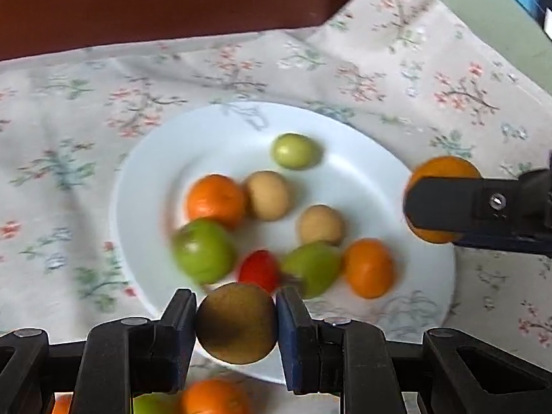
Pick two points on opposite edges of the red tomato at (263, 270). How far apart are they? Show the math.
Actual size ~ 2.0 cm
Edge pixels: (242, 261), (279, 277)
Size in the image = sqrt((279 - 242)**2 + (277 - 261)**2) = 40 px
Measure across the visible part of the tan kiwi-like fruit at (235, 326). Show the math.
Actual size ~ 2.4 cm
Edge pixels: (233, 283), (238, 364)
Size in the image = sqrt((238 - 233)**2 + (364 - 283)**2) = 81 px
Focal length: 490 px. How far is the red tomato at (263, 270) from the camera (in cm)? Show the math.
Distance = focal length * actual size / size in the image = 490 * 2.0 / 40 = 24.5 cm
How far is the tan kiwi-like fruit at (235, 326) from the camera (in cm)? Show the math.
Distance = focal length * actual size / size in the image = 490 * 2.4 / 81 = 14.5 cm
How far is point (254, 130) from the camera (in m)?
0.328
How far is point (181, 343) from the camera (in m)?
0.113
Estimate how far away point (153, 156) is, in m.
0.287
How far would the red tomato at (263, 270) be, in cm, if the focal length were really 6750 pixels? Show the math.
Distance = focal length * actual size / size in the image = 6750 * 2.0 / 40 = 337.5 cm
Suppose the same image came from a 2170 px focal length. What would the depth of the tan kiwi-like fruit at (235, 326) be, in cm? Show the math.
Distance = focal length * actual size / size in the image = 2170 * 2.4 / 81 = 64.3 cm
